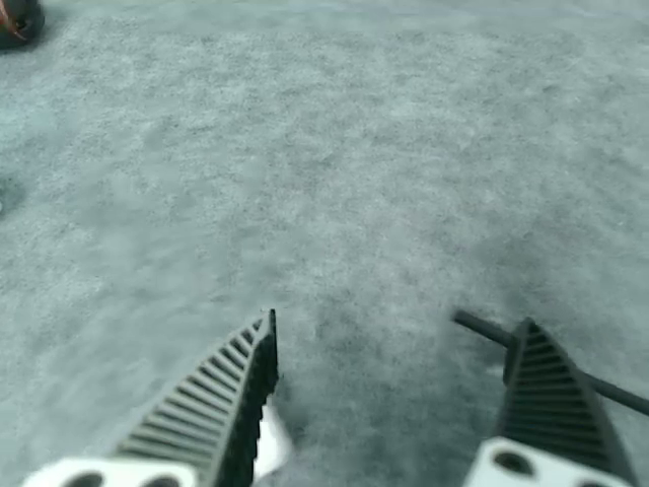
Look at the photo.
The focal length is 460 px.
**Question:** From the camera's point of view, which is nearer: the spot at pixel [404, 155] or the spot at pixel [171, 370]?
**Answer:** spot at pixel [171, 370]

**Question:** Give me the depth of the spot at pixel [384, 307]. Use inches. No need to be exact. Just the number.
**Answer:** 7

**Question:** Could you estimate how far the spot at pixel [605, 377] is from the camera in inches? No need to be exact. Just the number.
**Answer:** 6

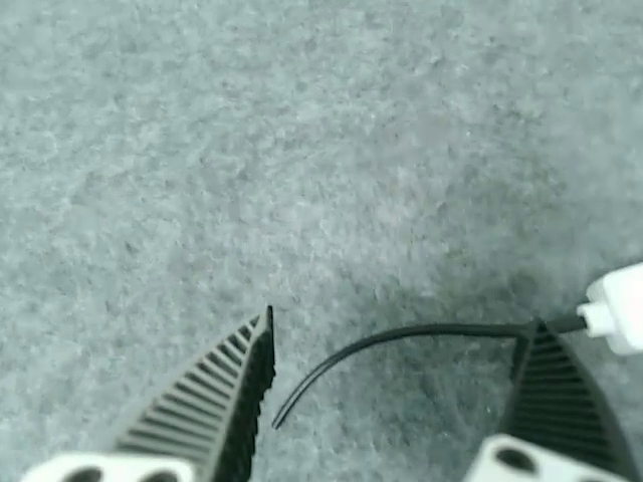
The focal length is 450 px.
**Question:** Give me the depth of the spot at pixel [145, 374]. Use inches. No need to be exact. Just the number.
**Answer:** 8

**Question:** Could you estimate how far the spot at pixel [275, 290] is from the camera in inches? No need to be exact. Just the number.
**Answer:** 8

